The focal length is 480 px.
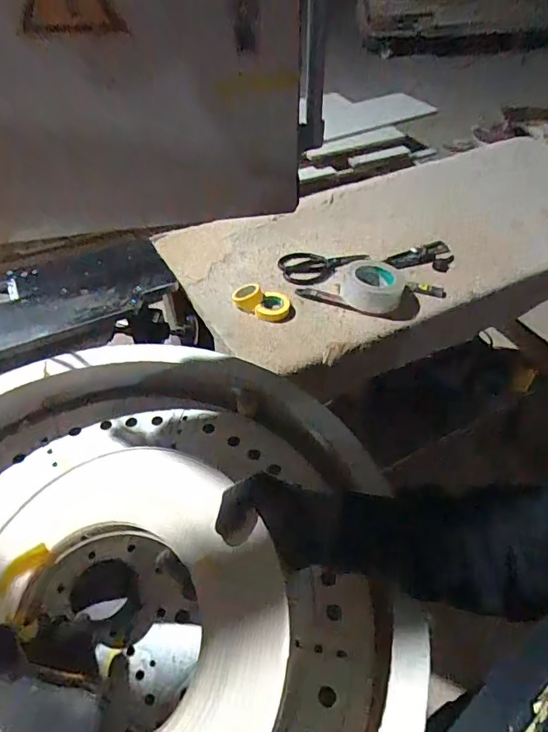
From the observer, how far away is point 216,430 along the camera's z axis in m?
0.710

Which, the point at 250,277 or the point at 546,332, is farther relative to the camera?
the point at 546,332

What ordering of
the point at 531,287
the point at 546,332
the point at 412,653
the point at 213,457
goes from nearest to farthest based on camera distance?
the point at 412,653 < the point at 213,457 < the point at 531,287 < the point at 546,332

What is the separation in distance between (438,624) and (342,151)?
106.61 inches

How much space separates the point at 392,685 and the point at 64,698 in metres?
0.271

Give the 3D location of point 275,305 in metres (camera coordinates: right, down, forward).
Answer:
(0.002, -0.115, 0.911)

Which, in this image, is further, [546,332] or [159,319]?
[546,332]

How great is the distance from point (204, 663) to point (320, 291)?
0.694m

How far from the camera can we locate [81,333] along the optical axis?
0.859m

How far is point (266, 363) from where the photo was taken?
2.743 ft

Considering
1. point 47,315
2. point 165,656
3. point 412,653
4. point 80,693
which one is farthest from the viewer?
point 47,315

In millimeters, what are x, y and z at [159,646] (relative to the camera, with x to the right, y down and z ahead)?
(-121, 296, 512)

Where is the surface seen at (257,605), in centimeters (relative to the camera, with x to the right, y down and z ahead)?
(-1.5, 22.2, 44.8)

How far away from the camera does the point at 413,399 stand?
190.9 centimetres

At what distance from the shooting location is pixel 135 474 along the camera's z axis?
1.737 feet

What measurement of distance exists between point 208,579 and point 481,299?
0.835 m

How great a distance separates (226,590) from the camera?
45.1 cm

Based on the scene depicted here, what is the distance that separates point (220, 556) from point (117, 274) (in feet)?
2.184

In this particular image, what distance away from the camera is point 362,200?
1372 mm

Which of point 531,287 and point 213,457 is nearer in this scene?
point 213,457

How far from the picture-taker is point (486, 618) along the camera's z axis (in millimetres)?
427

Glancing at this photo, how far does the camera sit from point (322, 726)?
1.551ft

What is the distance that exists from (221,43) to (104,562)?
0.528m
